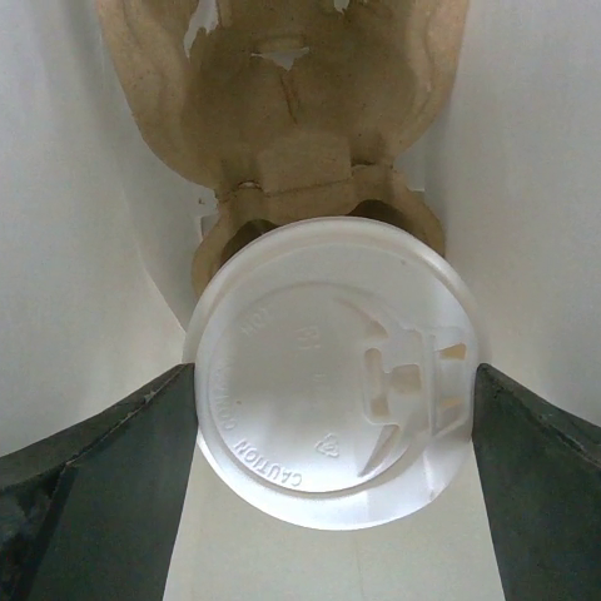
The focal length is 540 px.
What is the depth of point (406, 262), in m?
0.136
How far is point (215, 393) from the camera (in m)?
0.139
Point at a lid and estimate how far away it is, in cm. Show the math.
Position in the image: (333, 343)
Edges: (312, 221), (364, 526)
Span in pixels = √((364 - 312)² + (526 - 221)²) = 309 px
Actual span ≈ 8.4 cm
Distance = focal length × actual span / span in pixels = 540 × 8.4 / 309 = 14.7 cm
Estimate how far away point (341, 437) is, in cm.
14.2
